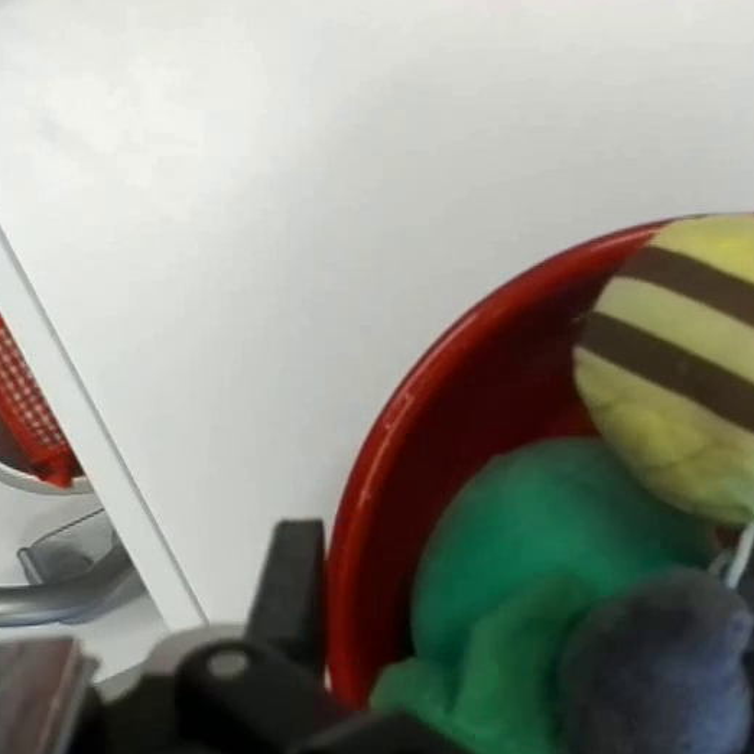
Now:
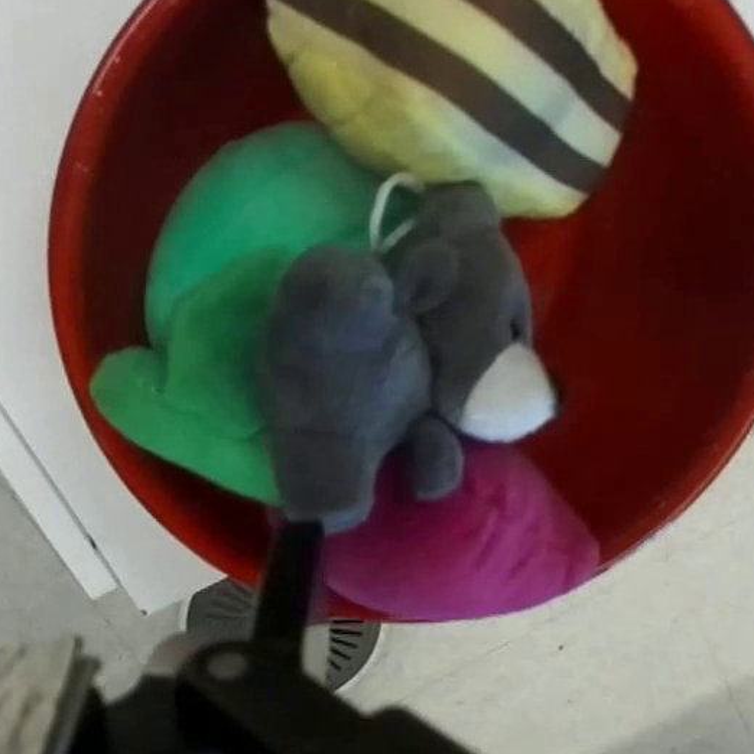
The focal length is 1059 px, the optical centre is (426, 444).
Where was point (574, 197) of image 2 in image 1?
out of view
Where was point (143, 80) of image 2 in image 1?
[426, 413]
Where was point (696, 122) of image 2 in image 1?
out of view
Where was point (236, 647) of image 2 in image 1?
on the gripper
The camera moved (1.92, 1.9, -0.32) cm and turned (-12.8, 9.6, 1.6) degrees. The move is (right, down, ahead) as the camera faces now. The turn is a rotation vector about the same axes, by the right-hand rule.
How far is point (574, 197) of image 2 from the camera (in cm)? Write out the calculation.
Match in image 1: out of view, so can't triangulate
Depth ≈ 22.4 cm
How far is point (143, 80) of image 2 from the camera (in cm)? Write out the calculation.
Match in image 1: (426, 413)
Lens distortion: small
Corrected for the turn = (426, 413) rotated by (12.8, -9.6, -1.6) degrees = (239, 170)
Parallax in x = 239 - 143 = 96 px
Pixels from centre = 239 - 426 = -187 px
Depth = (focal length * move right - pixels from centre * move ahead) / parallax = (1059 * 1.92 - (-187) * (-0.32)) / 96 = (2033.28 - 59.84) / 96 = 1973.44 / 96 = 20.6 cm
